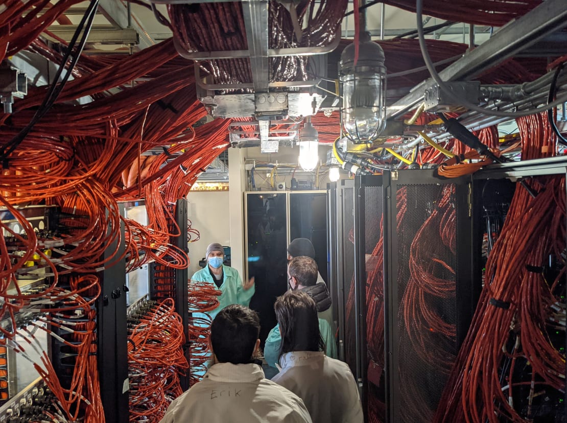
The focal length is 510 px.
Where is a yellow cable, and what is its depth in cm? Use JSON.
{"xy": [436, 145], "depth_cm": 198.8}
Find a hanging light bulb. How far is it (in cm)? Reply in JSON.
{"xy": [362, 91], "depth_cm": 146.6}
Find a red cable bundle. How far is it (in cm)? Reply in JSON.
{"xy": [516, 304], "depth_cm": 190.5}
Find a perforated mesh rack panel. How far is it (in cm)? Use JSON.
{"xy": [423, 302], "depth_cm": 230.5}
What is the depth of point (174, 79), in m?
1.67
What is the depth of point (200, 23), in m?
1.19
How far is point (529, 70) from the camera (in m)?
1.84
